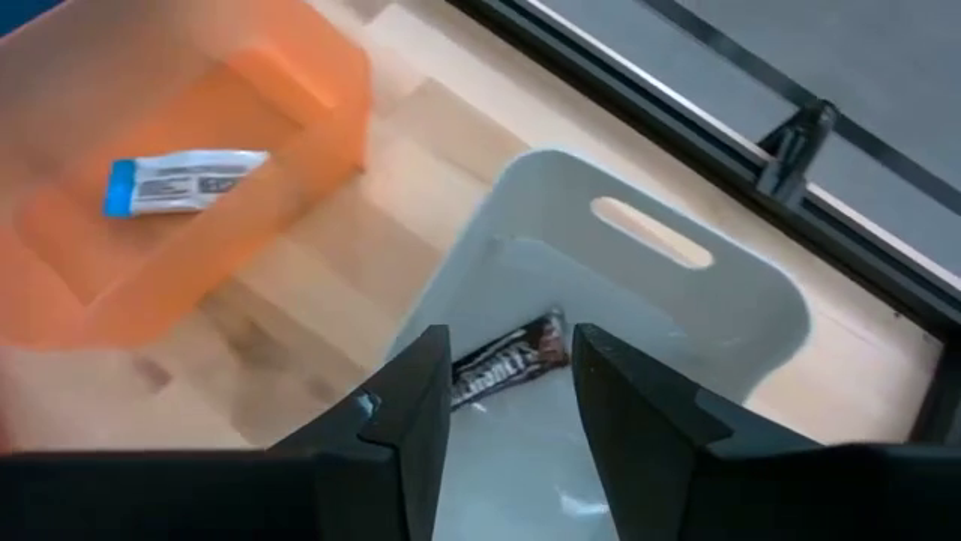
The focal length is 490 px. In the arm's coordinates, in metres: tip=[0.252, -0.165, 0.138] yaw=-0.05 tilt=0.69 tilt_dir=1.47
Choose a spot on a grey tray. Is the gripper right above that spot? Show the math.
Grey tray: at (721, 325)
Spot straight below the gripper: (489, 395)
Offset right in the picture ≈ 0.106 m
Offset up in the picture ≈ 0.029 m
Picture right, in the arm's axes = (cos(yaw), sin(yaw)) = (cos(-0.05), sin(-0.05)) = (0.999, -0.050)
Picture up, in the arm's axes = (-sin(yaw), cos(yaw)) = (0.050, 0.999)
Move = offset right × picture right + offset up × picture up = 0.106 × (0.999, -0.050) + 0.029 × (0.050, 0.999) = (0.107, 0.024) m
New position = tip + move = (0.252, -0.165) + (0.107, 0.024) = (0.359, -0.141) m
Length of the move = √(0.107² + 0.024²) = 0.110 m
Lined up (within 0.02 m)? 0.110 ≥ 0.02, so no
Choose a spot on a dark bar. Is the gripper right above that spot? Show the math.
Dark bar: at (508, 361)
Spot straight below the gripper: (489, 395)
Offset right in the picture ≈ 0.009 m
Offset up in the picture ≈ 0.015 m
Picture right, in the arm's axes = (cos(yaw), sin(yaw)) = (cos(-0.05), sin(-0.05)) = (0.999, -0.050)
Picture up, in the arm's axes = (-sin(yaw), cos(yaw)) = (0.050, 0.999)
Move = offset right × picture right + offset up × picture up = 0.009 × (0.999, -0.050) + 0.015 × (0.050, 0.999) = (0.010, 0.015) m
New position = tip + move = (0.252, -0.165) + (0.010, 0.015) = (0.262, -0.150) m
Length of the move = √(0.010² + 0.015²) = 0.018 m
Lined up (within 0.02 m)? 0.018 < 0.02, so yes
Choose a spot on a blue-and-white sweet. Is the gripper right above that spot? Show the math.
Blue-and-white sweet: at (185, 179)
Spot straight below the gripper: (489, 395)
Offset right in the picture ≈ -0.156 m
Offset up in the picture ≈ 0.104 m
Picture right, in the arm's axes = (cos(yaw), sin(yaw)) = (cos(-0.05), sin(-0.05)) = (0.999, -0.050)
Picture up, in the arm's axes = (-sin(yaw), cos(yaw)) = (0.050, 0.999)
Move = offset right × picture right + offset up × picture up = -0.156 × (0.999, -0.050) + 0.104 × (0.050, 0.999) = (-0.151, 0.112) m
New position = tip + move = (0.252, -0.165) + (-0.151, 0.112) = (0.101, -0.053) m
Length of the move = √((-0.151)² + 0.112²) = 0.188 m
Lined up (within 0.02 m)? 0.188 ≥ 0.02, so no
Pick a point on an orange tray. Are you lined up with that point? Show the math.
Orange tray: at (301, 90)
Spot straight below the gripper: (489, 395)
Offset right in the picture ≈ -0.112 m
Offset up in the picture ≈ 0.175 m
Picture right, in the arm's axes = (cos(yaw), sin(yaw)) = (cos(-0.05), sin(-0.05)) = (0.999, -0.050)
Picture up, in the arm's axes = (-sin(yaw), cos(yaw)) = (0.050, 0.999)
Move = offset right × picture right + offset up × picture up = -0.112 × (0.999, -0.050) + 0.175 × (0.050, 0.999) = (-0.103, 0.180) m
New position = tip + move = (0.252, -0.165) + (-0.103, 0.180) = (0.149, 0.015) m
Length of the move = √((-0.103)² + 0.180²) = 0.207 m
Lined up (within 0.02 m)? 0.207 ≥ 0.02, so no
